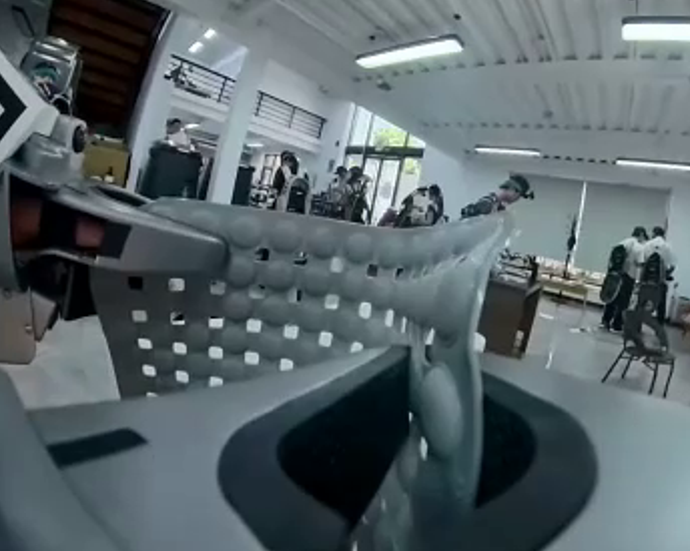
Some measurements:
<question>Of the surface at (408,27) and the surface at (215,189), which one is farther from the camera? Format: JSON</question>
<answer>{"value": "surface at (215,189)"}</answer>
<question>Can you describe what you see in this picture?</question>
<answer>A flexible-looking grey sheet with bumps and square holes stands up close to the camera by a dark recess in a grey surface, with a bright white hall, several people and a chair behind it.</answer>
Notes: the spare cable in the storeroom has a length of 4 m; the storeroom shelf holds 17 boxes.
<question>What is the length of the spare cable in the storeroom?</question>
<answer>The spare cable is 4 m long.</answer>
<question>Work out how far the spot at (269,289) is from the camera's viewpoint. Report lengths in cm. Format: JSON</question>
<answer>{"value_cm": 19}</answer>
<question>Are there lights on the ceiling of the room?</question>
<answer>Yes, there are.</answer>
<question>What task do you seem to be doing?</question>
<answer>I seem to be handling a bumpy grey sheet with square holes, by a dark opening in a grey surface.</answer>
